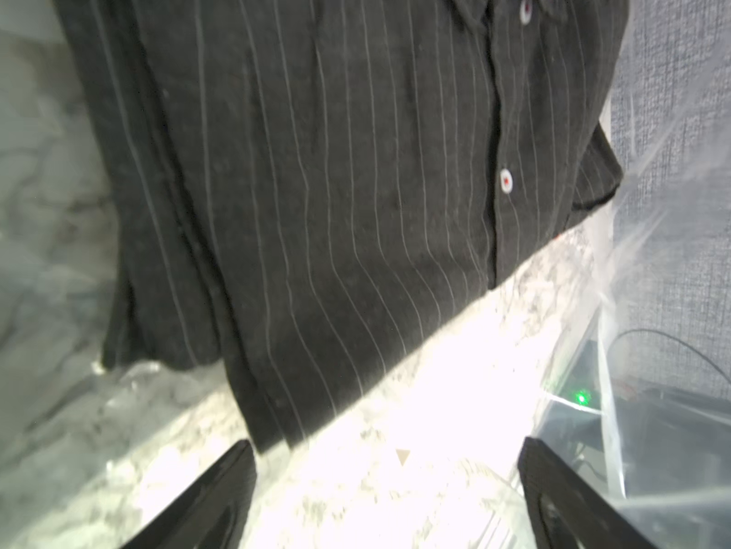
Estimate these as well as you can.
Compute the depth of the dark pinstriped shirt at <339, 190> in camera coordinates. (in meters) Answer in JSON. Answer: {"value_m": 0.113}
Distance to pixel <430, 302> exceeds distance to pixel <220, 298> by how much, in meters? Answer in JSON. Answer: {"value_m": 0.042}
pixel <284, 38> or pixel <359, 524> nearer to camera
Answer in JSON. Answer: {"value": "pixel <284, 38>"}
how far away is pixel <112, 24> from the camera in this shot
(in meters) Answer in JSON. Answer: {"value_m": 0.070}
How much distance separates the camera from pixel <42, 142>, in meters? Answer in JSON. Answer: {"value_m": 0.081}
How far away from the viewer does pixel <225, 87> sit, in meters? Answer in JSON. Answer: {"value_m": 0.081}
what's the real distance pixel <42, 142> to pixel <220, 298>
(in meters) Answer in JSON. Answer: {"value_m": 0.055}
